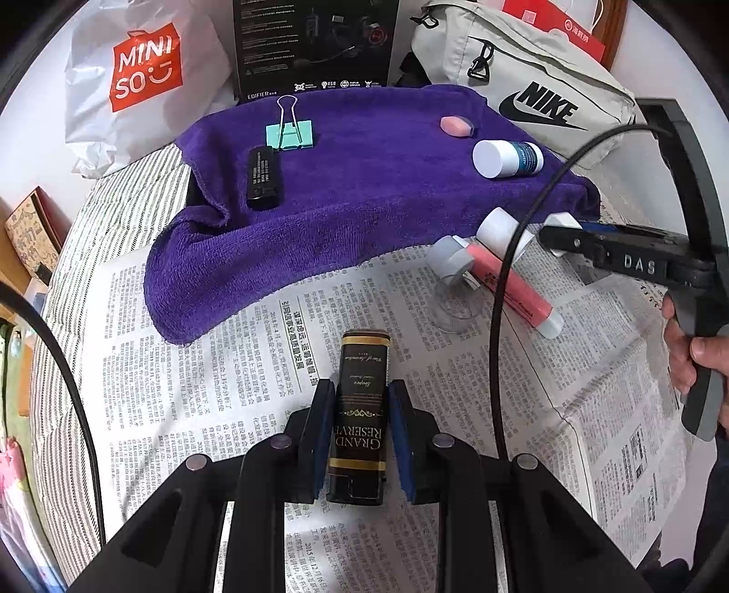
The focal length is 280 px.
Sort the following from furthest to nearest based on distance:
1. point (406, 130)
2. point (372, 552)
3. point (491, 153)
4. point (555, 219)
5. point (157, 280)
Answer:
point (406, 130), point (491, 153), point (555, 219), point (157, 280), point (372, 552)

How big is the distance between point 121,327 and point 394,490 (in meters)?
0.18

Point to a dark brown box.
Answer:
[359,424]

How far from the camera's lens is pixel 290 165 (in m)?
0.20

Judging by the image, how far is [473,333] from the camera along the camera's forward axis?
14.5cm

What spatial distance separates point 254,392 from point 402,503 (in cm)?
8.4

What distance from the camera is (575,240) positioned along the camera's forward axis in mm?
145

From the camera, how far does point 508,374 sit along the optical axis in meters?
0.13

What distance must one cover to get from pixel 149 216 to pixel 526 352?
299 mm

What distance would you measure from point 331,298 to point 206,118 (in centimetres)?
23.4

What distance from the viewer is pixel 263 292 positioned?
0.474 ft

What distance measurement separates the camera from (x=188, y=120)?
0.739 ft

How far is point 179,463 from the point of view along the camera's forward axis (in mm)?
101

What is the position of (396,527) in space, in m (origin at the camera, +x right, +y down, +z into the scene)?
(0.015, 0.089, 0.094)

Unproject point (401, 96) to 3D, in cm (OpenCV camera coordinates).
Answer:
(4.8, -25.5, 24.7)

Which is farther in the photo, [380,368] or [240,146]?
[240,146]

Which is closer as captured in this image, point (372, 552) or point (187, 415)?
point (372, 552)

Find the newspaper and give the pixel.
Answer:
(614, 433)

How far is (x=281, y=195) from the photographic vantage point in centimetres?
18.0
